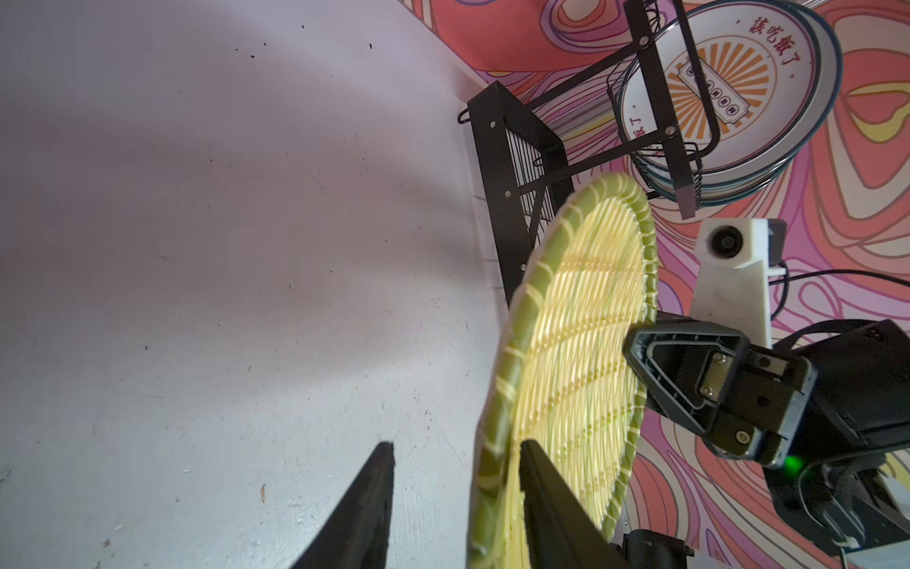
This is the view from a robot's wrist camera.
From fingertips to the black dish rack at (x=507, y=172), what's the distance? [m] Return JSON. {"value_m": 0.380}
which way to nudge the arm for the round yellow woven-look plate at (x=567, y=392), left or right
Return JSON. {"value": "right"}
